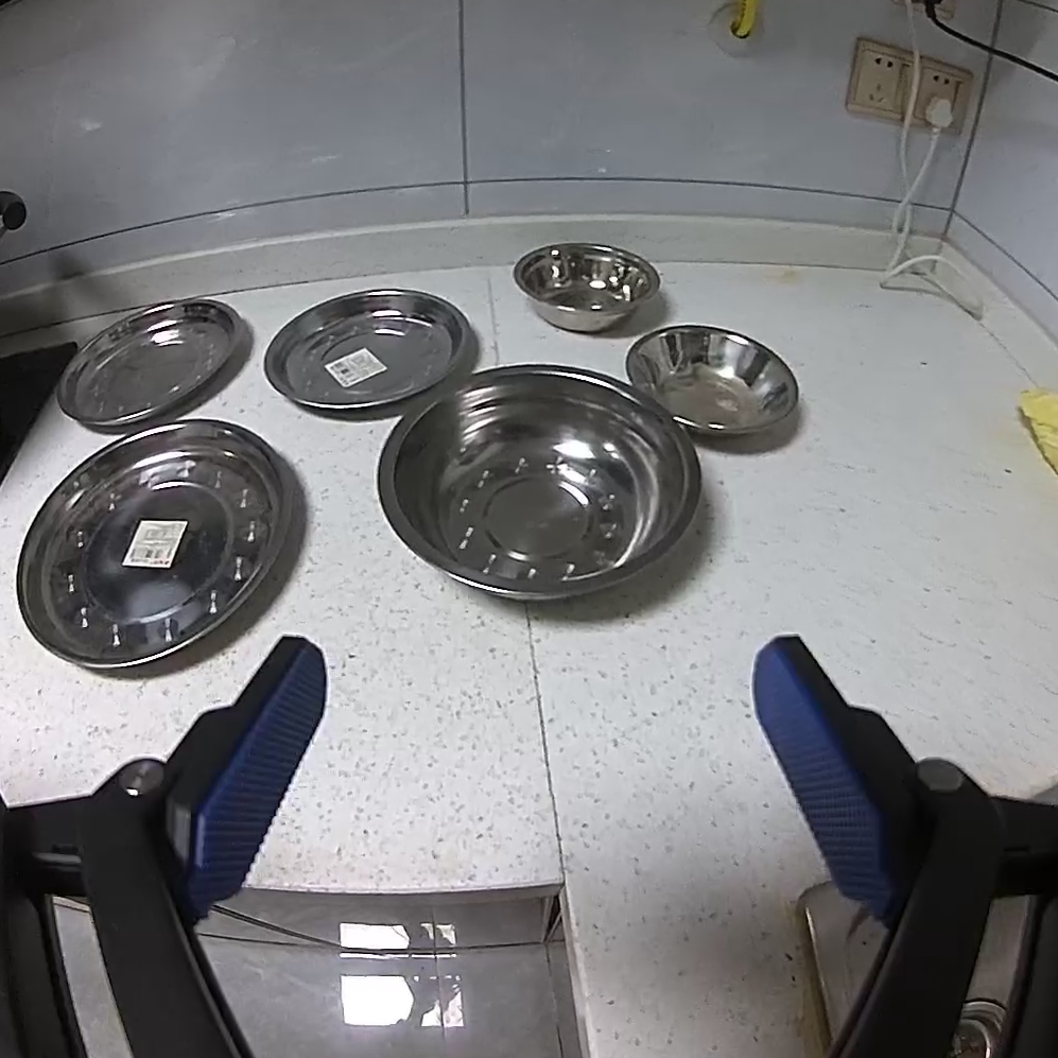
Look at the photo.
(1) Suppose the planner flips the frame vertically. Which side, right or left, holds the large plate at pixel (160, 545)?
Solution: left
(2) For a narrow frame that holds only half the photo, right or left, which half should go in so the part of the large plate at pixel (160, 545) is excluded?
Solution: right
